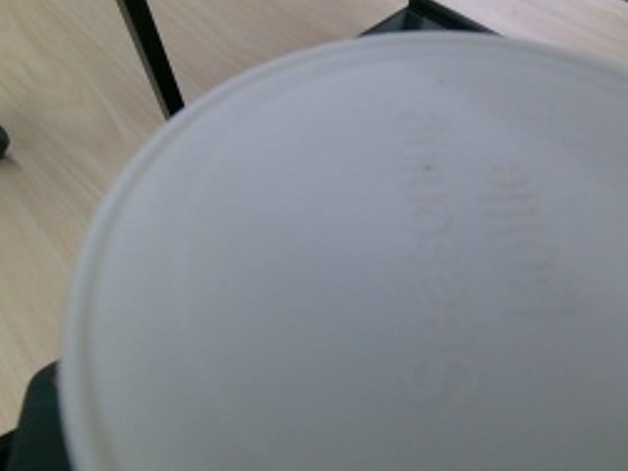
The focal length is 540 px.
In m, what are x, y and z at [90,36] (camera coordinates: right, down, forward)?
(-0.165, -0.148, 0.410)

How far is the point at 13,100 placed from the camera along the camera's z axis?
0.371 meters

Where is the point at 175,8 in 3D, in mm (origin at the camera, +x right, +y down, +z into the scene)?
(-106, -175, 422)

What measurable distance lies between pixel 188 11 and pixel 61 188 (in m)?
0.181

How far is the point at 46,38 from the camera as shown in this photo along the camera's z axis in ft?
1.351

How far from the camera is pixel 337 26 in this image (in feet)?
1.288

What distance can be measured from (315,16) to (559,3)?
17.9 centimetres

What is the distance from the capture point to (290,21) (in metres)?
0.401

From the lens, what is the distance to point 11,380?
25.0 cm

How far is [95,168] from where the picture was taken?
32.7 centimetres

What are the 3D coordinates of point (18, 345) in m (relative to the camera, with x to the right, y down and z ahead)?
(-0.139, 0.052, 0.261)

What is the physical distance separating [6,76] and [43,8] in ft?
0.271

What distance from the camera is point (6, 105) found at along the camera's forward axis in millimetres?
369

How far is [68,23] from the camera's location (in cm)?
42.2

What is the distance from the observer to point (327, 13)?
40.3 centimetres
